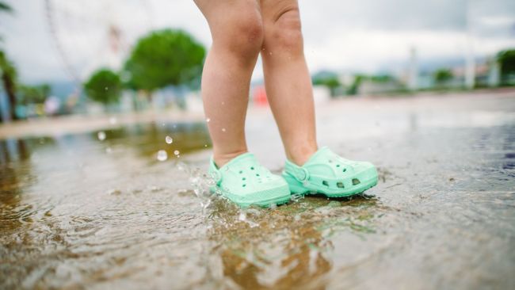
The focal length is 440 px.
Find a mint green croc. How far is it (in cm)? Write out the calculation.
Position in the image: (329, 175)
Endpoints: (282, 174), (376, 176)
Size in the image = sqrt((376 - 282)^2 + (176 - 174)^2) = 94 px
Real size: about 15.0 cm
Distance from the camera = focal length * real size / size in the image = 440 * 15.0 / 94 = 70.2 cm
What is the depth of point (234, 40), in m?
0.698
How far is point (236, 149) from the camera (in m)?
0.760
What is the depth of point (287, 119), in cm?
78.2
